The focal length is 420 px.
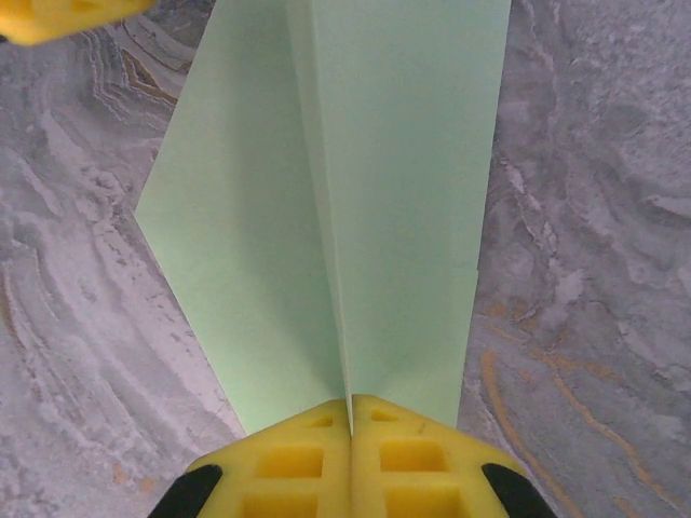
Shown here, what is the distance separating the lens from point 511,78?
0.124 meters

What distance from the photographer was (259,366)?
106 millimetres

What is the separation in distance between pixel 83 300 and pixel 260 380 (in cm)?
5.6

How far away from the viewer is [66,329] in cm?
11.4

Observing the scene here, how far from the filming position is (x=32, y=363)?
0.112m

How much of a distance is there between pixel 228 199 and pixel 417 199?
0.053 m

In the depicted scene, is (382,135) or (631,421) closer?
(631,421)

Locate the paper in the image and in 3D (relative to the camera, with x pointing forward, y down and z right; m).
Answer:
(400,194), at (0.114, -0.017, 0.014)

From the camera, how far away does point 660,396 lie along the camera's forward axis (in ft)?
0.313

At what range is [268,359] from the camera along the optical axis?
106 mm

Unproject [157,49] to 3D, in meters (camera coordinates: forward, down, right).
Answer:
(0.140, -0.071, -0.064)

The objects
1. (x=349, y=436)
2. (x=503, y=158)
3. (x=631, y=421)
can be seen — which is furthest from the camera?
(x=503, y=158)

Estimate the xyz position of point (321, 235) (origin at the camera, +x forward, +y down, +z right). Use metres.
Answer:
(0.114, -0.006, -0.007)

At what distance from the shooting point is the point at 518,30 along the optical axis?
5.06 inches

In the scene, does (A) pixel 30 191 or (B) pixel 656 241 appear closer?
(B) pixel 656 241

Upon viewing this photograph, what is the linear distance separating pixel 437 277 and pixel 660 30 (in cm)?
10.2

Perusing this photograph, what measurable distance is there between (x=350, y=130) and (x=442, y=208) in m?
0.035

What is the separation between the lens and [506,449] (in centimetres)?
9.5
